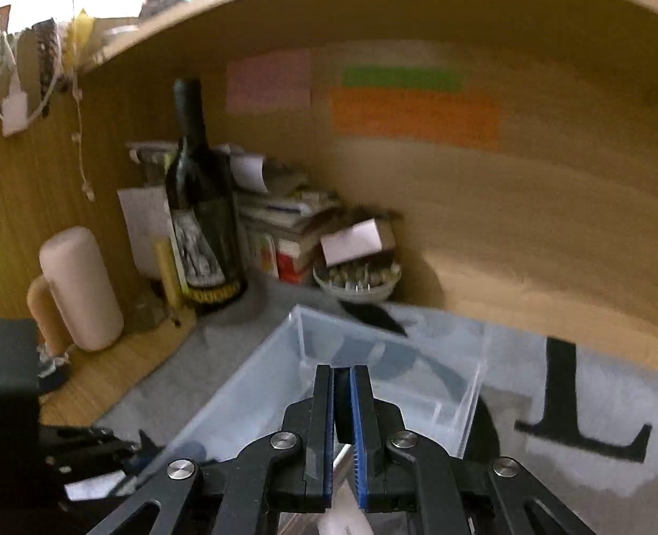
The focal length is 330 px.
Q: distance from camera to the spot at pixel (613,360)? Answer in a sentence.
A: It's about 265 mm away.
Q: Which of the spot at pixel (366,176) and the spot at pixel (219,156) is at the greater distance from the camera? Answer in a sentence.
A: The spot at pixel (366,176) lies farther out.
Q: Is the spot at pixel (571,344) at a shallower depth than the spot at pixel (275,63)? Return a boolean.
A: True
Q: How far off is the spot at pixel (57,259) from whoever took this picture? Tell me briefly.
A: Close to 275 mm.
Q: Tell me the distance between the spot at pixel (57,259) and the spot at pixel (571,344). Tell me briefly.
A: Approximately 607 mm.
